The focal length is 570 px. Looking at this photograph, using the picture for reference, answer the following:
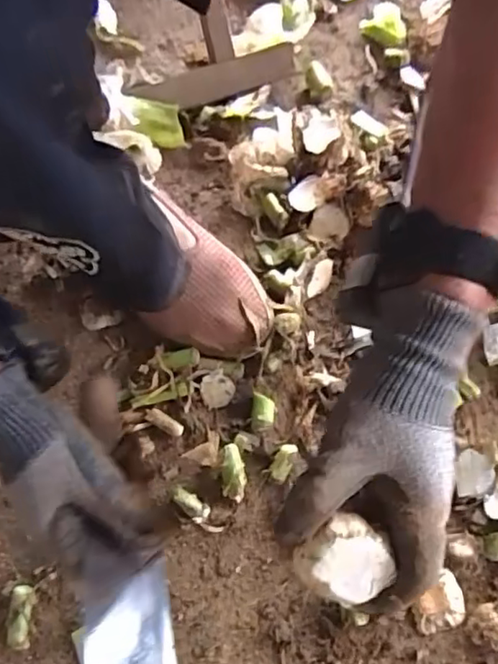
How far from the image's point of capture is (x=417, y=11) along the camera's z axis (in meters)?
0.684

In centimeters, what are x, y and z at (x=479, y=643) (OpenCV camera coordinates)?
(18.9, 25.7, 42.1)

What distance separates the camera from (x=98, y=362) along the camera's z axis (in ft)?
1.745

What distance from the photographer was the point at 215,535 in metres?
0.467

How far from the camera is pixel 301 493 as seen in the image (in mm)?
273

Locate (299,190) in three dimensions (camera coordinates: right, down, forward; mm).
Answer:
(45, -118, 592)

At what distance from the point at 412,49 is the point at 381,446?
1.669 ft

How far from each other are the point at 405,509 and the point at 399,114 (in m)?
0.472

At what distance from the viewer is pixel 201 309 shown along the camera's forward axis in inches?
20.06

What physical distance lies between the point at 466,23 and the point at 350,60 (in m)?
0.375

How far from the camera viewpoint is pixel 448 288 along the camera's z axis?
0.287m

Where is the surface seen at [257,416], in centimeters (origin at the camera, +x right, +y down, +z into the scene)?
(0.6, 8.0, 49.1)

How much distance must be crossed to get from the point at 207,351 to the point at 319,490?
26.4 centimetres

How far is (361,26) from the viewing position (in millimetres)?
680

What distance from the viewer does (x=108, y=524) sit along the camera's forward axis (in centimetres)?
30.6

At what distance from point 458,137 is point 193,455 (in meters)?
0.301

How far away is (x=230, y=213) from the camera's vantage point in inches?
23.52

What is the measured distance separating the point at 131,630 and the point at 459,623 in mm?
298

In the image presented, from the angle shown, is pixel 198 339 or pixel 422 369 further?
pixel 198 339
